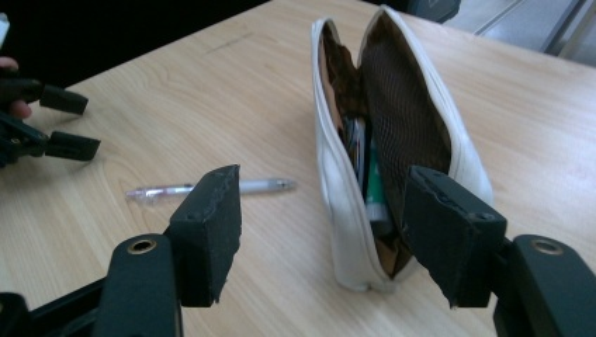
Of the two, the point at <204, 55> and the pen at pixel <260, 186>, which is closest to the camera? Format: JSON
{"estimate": "pen at pixel <260, 186>"}
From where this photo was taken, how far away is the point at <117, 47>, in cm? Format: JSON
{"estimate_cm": 64.7}
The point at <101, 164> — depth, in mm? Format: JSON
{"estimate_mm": 302}
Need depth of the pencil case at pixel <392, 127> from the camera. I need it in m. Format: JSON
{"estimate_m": 0.215}
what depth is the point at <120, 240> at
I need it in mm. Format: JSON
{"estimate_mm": 243}
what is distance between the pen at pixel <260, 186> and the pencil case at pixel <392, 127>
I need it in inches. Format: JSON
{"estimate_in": 4.6}
